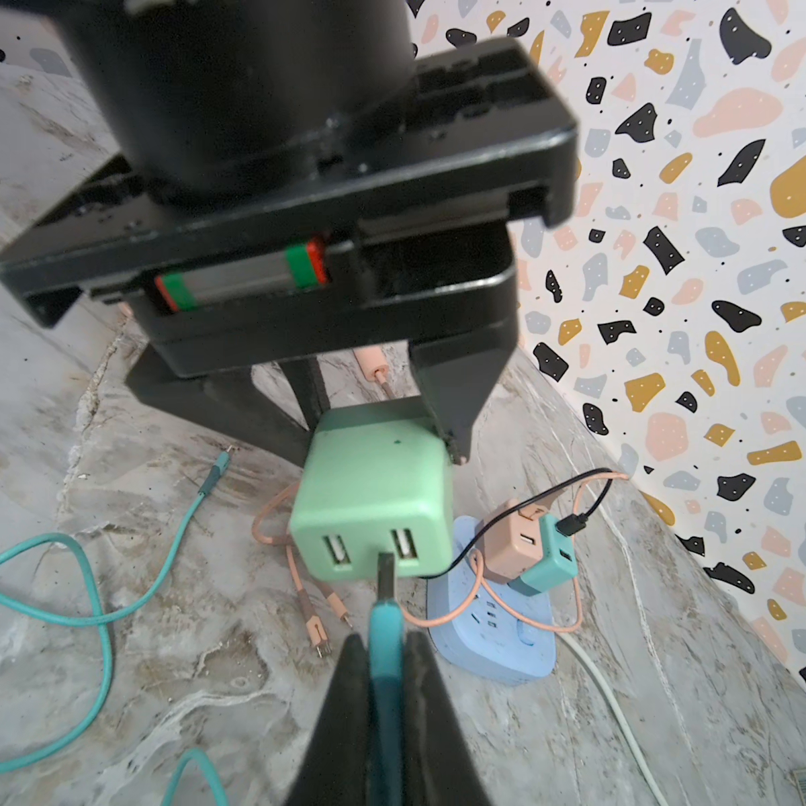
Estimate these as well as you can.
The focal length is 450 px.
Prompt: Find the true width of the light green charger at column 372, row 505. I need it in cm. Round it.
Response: 4 cm

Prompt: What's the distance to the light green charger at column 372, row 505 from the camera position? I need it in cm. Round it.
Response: 11 cm

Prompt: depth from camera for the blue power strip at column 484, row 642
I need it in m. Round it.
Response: 0.30 m

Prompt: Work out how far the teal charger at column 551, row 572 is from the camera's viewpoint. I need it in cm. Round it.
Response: 31 cm

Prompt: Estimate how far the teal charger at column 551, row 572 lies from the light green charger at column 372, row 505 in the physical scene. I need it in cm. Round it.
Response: 25 cm

